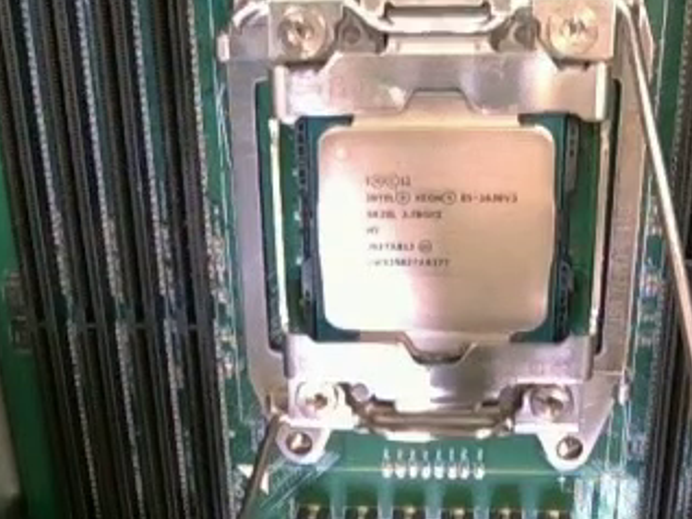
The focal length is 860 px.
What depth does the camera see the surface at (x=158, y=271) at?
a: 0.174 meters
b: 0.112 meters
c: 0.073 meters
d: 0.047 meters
a
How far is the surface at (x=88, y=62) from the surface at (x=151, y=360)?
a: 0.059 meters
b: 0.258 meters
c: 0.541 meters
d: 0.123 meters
a
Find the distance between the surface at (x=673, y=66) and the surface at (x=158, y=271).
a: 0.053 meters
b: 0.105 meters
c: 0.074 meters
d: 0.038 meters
b
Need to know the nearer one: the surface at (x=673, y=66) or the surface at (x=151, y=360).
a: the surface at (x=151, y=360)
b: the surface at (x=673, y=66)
b
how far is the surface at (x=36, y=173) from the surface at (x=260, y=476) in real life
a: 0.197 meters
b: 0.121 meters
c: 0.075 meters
c
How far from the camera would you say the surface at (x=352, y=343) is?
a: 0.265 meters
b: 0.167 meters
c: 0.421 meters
b
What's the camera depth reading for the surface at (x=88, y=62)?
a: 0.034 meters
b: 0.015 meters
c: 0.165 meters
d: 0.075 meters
c
